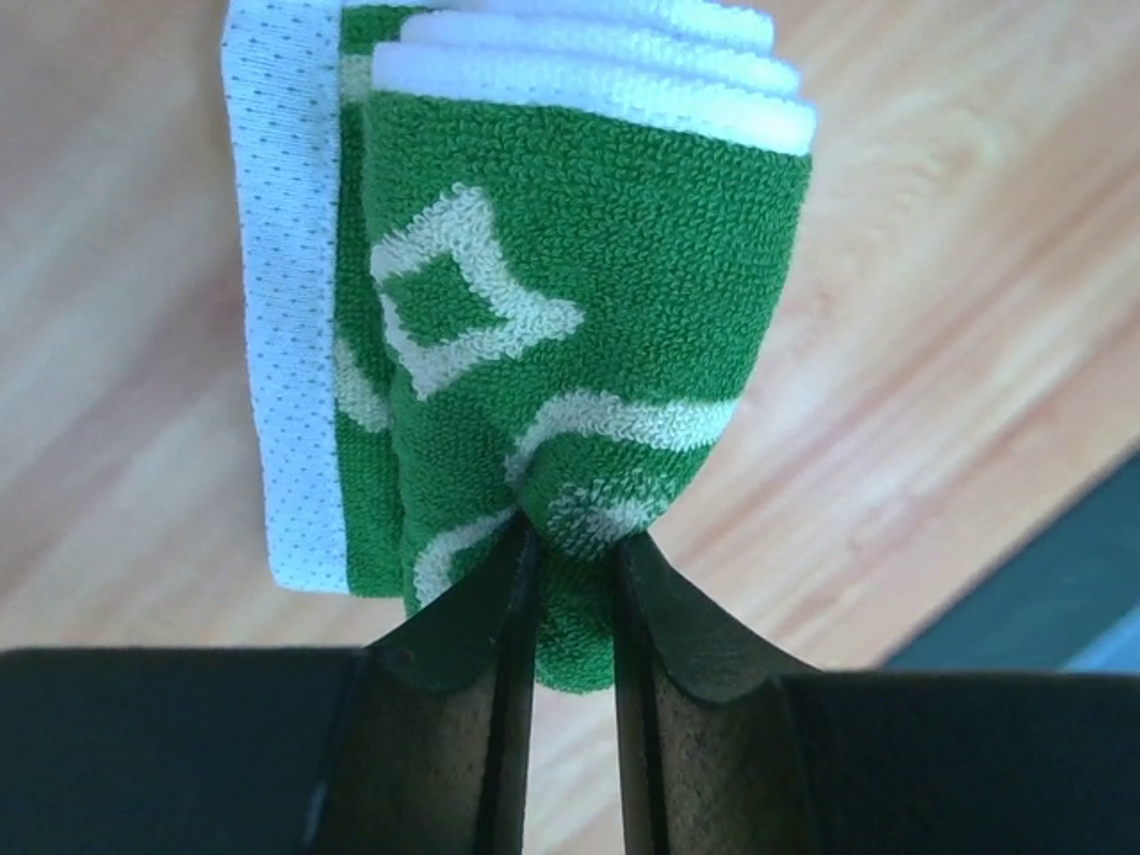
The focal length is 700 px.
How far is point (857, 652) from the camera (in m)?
0.274
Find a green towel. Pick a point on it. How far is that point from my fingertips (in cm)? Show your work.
Where the fingertips would meet: pixel (576, 528), depth: about 14.9 cm
Green towel: pixel (576, 177), depth: about 9.3 cm
Forward = object depth - fingertip depth = 9.3 - 14.9 = -5.6 cm
Right of the fingertips: about 0.0 cm
Down from the fingertips: about -5.5 cm
Total distance = sqrt(forward^2 + right^2 + down^2) = sqrt((-5.6)^2 + 0.0^2 + (-5.5)^2) = 7.8 cm
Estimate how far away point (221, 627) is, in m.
0.165
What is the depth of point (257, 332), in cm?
12.9
